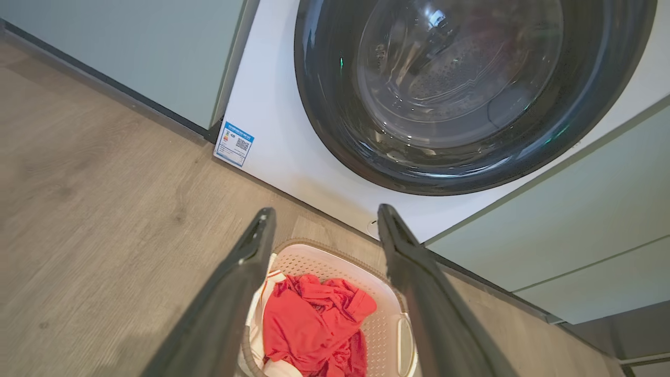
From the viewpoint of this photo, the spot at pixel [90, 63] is 20.7 inches away.
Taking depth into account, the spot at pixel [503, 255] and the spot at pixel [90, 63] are 44.7 inches apart.
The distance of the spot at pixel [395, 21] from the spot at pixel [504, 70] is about 7.5 inches.
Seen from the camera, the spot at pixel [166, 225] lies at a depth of 20.3 inches.
